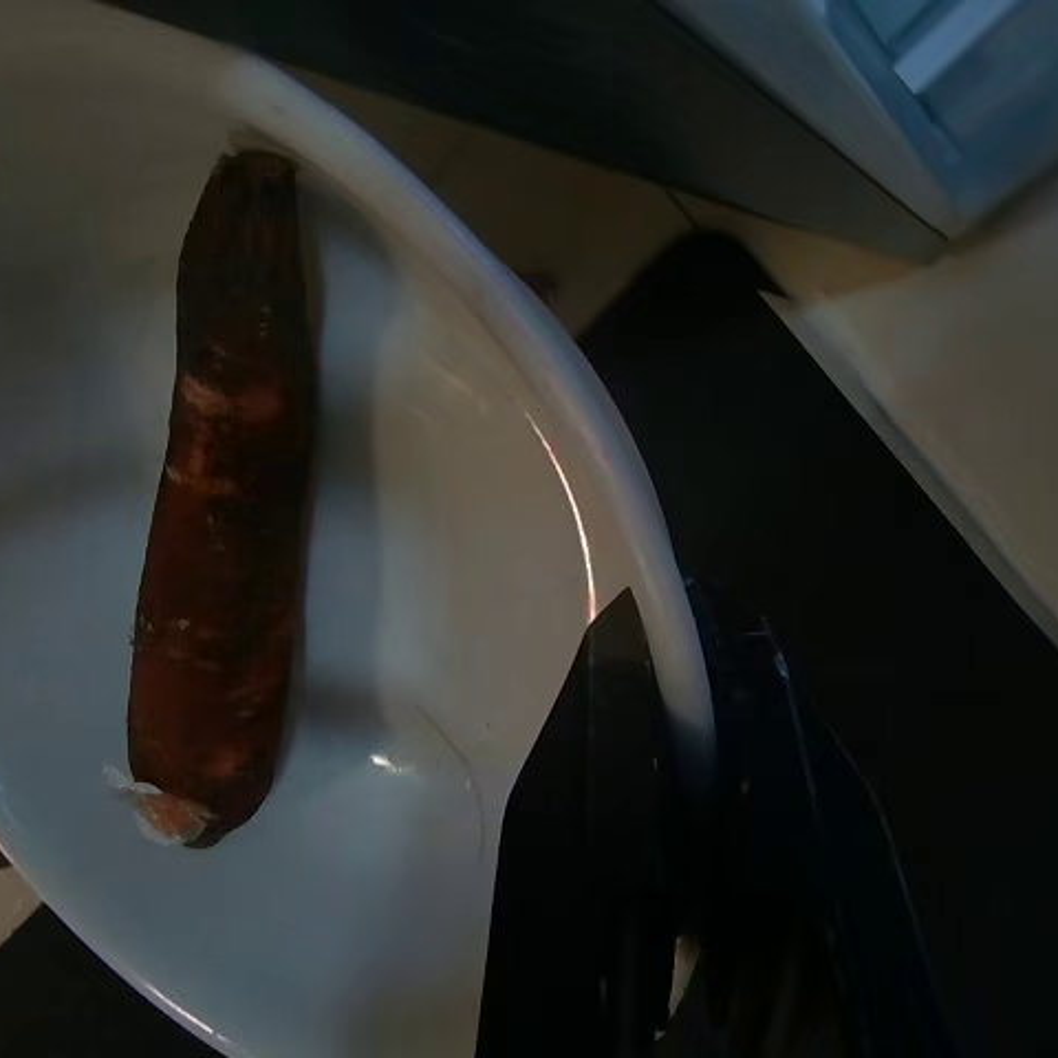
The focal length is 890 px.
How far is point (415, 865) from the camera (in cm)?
14.7
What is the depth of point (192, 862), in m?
0.157
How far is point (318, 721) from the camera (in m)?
0.150
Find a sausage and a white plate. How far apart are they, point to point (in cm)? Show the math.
Sausage: pixel (230, 497), depth ≈ 12.8 cm
White plate: pixel (459, 441), depth ≈ 11.7 cm
Difference across the image ≈ 3.6 cm
Depth difference = 12.8 - 11.7 = 1.1 cm
Total distance = sqrt(difference across the image^2 + depth difference^2) = sqrt(3.6^2 + 1.1^2) = 3.8 cm
